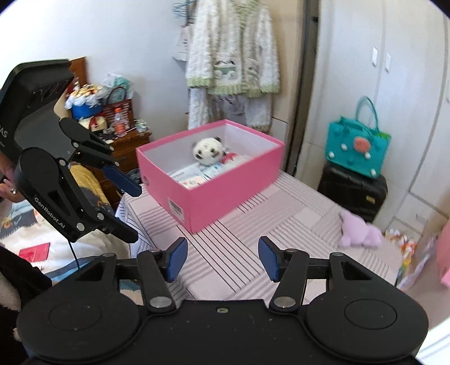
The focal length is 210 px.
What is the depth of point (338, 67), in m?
0.803
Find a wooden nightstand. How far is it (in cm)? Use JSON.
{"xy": [126, 149], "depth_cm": 113.9}
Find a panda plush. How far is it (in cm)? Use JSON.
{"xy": [207, 150], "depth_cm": 51.1}
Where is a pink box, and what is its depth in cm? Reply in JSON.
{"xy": [225, 194], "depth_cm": 40.1}
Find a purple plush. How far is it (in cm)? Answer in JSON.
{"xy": [361, 232], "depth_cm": 36.2}
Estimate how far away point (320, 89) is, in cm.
93.3
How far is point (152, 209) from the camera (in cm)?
44.2
